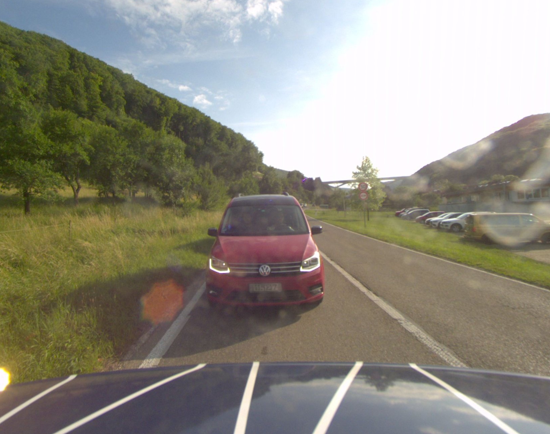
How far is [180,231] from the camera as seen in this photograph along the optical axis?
52.9 feet

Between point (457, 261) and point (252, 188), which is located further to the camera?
point (252, 188)

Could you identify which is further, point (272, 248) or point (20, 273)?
point (20, 273)

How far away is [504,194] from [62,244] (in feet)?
200

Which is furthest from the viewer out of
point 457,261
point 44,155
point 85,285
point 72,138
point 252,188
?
point 252,188

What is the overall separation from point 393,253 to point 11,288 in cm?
1032

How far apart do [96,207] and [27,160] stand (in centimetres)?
589

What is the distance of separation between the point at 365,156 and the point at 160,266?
113 ft

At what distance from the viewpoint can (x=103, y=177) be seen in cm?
2323

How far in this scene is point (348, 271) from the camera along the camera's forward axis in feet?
25.3

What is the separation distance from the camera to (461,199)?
7271 centimetres

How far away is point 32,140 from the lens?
16.4 meters

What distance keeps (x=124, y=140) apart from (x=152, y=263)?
21.9 metres

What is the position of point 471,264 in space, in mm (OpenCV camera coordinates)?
(5181, 1249, 8520)

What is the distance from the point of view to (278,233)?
20.0 feet

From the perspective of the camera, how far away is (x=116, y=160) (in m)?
22.5

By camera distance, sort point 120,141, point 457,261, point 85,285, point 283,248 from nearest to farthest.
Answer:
point 283,248 → point 85,285 → point 457,261 → point 120,141

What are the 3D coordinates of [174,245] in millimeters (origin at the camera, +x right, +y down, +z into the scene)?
(-3999, 1097, 11714)

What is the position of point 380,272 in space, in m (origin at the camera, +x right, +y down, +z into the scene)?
(2.51, 1.33, 7.54)

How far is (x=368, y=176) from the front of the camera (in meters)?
37.7

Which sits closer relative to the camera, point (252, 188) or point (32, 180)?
point (32, 180)

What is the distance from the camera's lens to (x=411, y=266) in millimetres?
8317

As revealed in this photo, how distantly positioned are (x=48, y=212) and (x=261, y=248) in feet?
67.7
